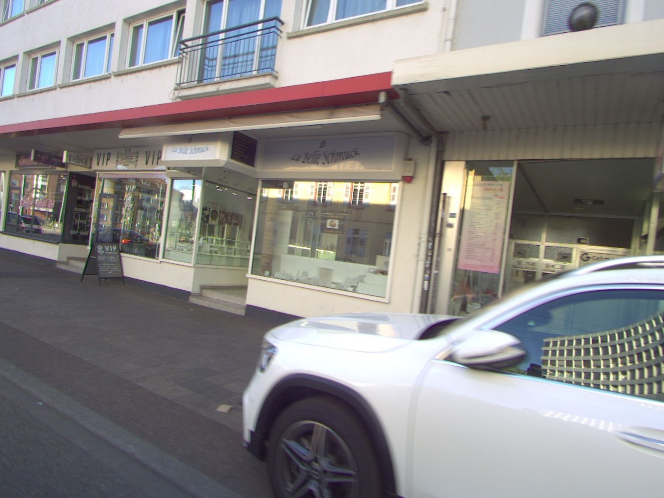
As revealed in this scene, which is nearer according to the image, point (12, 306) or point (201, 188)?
point (12, 306)

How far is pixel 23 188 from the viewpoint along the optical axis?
14633mm

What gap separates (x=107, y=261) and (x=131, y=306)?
287 centimetres

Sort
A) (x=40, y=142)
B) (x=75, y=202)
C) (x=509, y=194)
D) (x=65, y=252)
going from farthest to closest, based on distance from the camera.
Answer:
1. (x=75, y=202)
2. (x=65, y=252)
3. (x=40, y=142)
4. (x=509, y=194)

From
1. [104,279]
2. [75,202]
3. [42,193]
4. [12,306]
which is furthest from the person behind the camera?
[75,202]

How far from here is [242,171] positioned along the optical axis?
766 centimetres

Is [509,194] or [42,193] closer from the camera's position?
[509,194]

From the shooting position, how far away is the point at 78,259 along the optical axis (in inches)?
499

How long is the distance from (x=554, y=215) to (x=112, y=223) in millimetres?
10896

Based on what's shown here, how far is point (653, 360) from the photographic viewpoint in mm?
2681

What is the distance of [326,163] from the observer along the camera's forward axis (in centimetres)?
703

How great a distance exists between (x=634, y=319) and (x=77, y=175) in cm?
1419

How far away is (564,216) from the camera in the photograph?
9159 millimetres

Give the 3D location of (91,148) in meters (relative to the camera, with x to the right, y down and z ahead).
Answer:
(-6.42, -2.58, 11.10)

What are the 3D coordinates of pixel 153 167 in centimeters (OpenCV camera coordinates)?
(-423, -187, 982)

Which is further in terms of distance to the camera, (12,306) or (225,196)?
(225,196)

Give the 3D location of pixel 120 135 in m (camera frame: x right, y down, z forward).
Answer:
(-4.24, -2.18, 8.35)

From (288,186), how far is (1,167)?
13.1m

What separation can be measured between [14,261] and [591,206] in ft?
51.9

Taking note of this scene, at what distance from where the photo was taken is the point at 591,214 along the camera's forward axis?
349 inches

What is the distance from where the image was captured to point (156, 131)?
25.4 feet

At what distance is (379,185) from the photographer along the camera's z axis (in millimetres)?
6950

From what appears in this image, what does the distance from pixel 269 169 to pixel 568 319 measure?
655 cm
